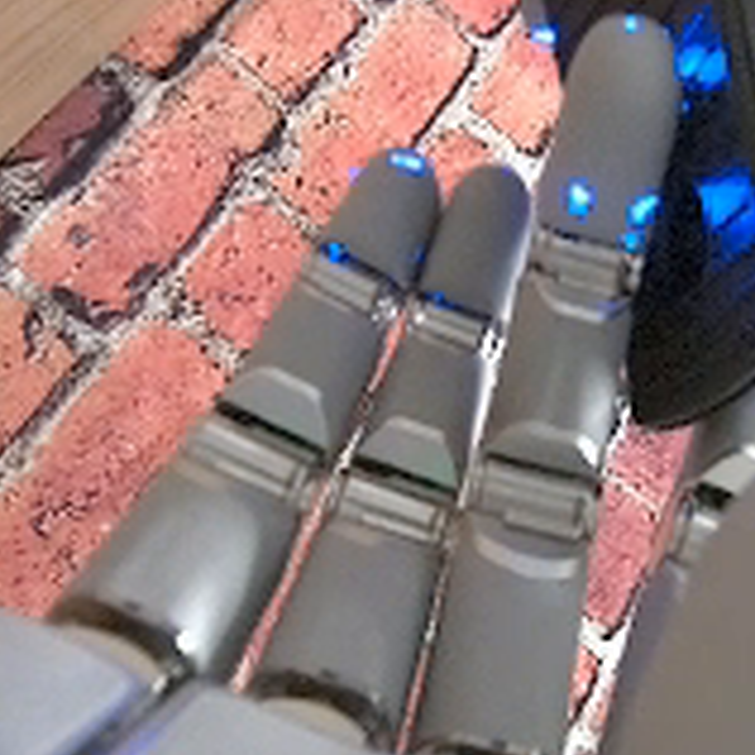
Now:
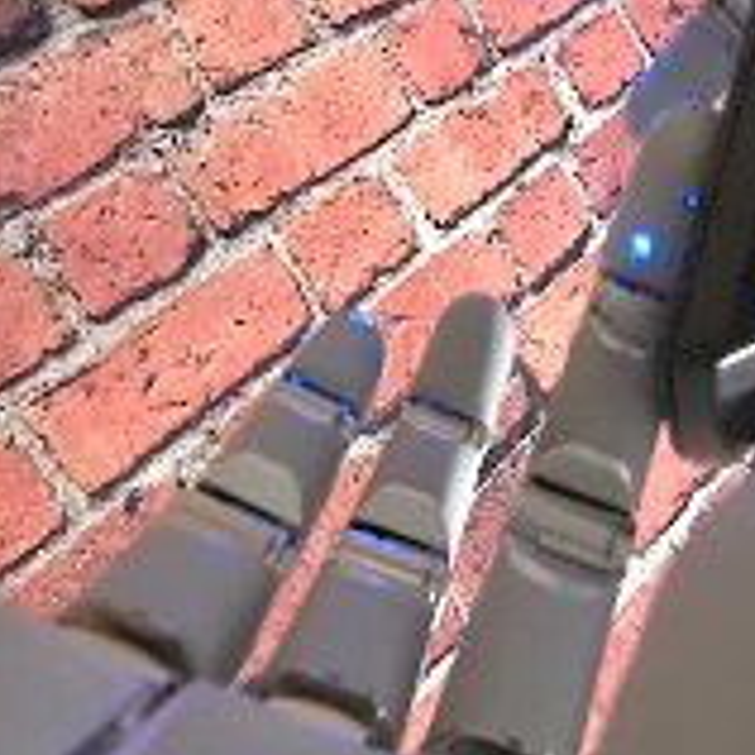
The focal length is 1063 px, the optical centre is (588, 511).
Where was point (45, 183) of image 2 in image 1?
[170, 246]
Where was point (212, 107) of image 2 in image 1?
[291, 120]
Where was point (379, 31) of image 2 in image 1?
out of view
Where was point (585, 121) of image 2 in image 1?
out of view
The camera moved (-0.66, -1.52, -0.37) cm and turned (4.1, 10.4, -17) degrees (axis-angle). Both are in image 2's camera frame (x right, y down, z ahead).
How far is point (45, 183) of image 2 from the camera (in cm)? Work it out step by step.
In image 1: (170, 246)
Lens distortion: small, but non-square pixels can throw off triangulation
Estimated depth ≈ 57.8 cm
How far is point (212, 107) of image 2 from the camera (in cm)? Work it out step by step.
In image 1: (291, 120)
Lens distortion: small, but non-square pixels can throw off triangulation
Estimated depth ≈ 64.6 cm
